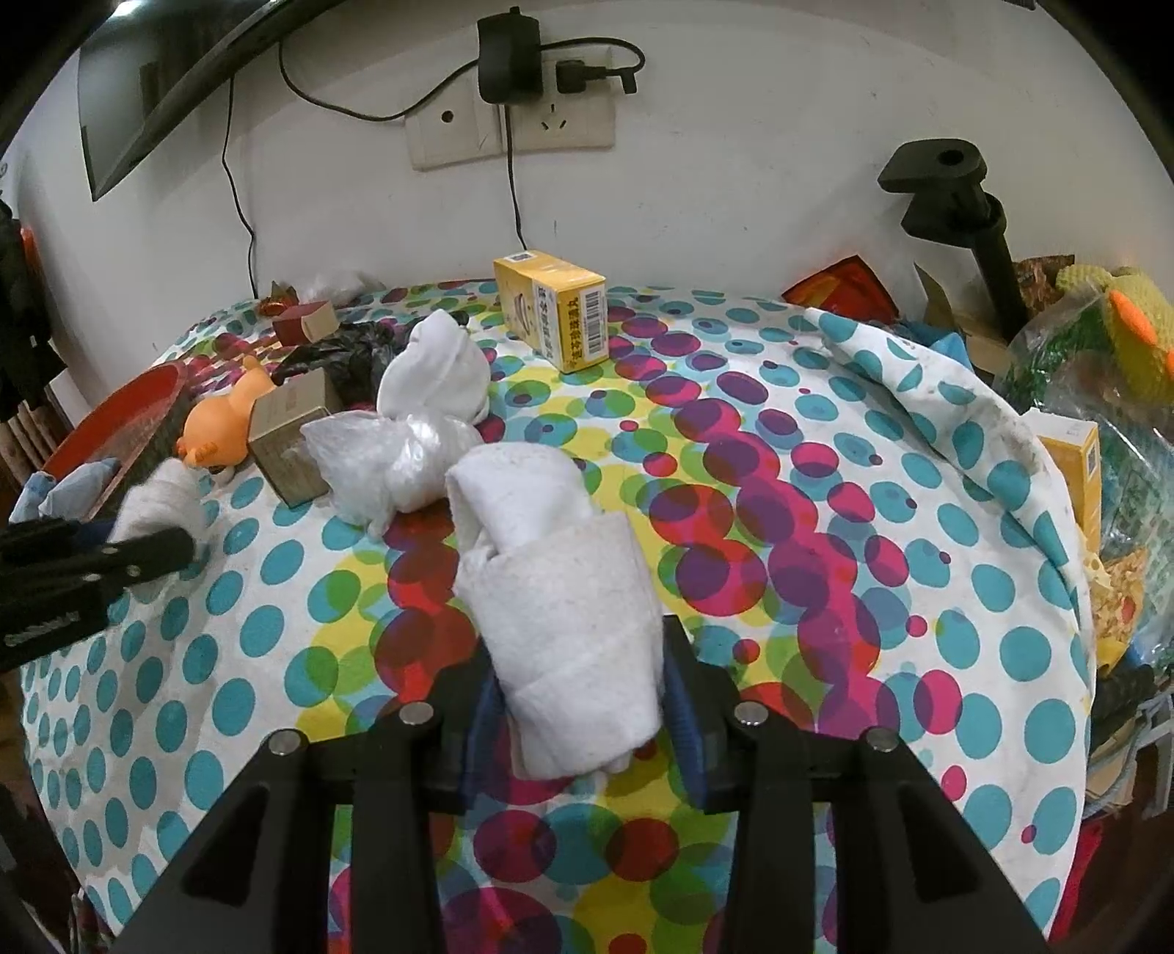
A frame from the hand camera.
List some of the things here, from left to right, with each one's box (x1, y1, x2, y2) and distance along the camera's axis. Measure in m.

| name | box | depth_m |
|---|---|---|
| orange toy | [176, 355, 276, 467] | 0.188 |
| brown cardboard box | [248, 368, 343, 507] | 0.162 |
| brown cardboard box | [272, 302, 340, 346] | 0.305 |
| clear plastic bag | [302, 411, 482, 539] | 0.156 |
| yellow box | [495, 251, 608, 373] | 0.211 |

